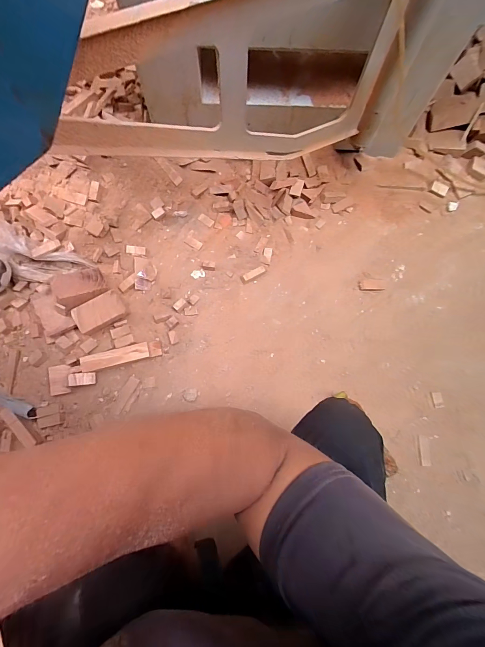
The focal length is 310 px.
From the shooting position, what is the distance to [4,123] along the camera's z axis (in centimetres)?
8.9

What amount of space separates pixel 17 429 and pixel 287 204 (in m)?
0.979

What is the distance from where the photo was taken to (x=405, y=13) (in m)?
0.520

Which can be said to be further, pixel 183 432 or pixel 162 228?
pixel 162 228

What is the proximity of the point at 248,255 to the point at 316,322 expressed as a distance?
0.956 ft

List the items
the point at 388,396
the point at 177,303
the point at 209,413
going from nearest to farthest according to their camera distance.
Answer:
the point at 209,413, the point at 388,396, the point at 177,303

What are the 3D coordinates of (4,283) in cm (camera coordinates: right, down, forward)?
(-63.0, -10.5, 81.2)

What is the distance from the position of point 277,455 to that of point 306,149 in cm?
75.6

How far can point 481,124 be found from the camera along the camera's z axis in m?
0.913

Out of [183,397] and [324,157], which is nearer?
[183,397]

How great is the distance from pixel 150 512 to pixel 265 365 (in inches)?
27.13

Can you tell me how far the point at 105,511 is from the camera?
0.147 m

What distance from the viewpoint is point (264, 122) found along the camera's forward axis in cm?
82.8

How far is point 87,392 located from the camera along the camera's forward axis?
831 millimetres

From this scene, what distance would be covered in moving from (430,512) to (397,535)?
727 millimetres

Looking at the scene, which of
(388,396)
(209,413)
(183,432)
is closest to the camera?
(183,432)

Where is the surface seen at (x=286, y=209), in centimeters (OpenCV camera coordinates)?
(13.6, -35.7, 95.8)

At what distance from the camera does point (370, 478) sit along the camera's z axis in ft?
1.445

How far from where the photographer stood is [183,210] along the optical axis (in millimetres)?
977

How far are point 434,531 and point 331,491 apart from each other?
0.774m

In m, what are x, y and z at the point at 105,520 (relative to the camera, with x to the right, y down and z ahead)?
(-0.066, 0.095, 0.147)

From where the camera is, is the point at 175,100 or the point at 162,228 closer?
the point at 175,100

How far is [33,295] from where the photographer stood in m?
0.859
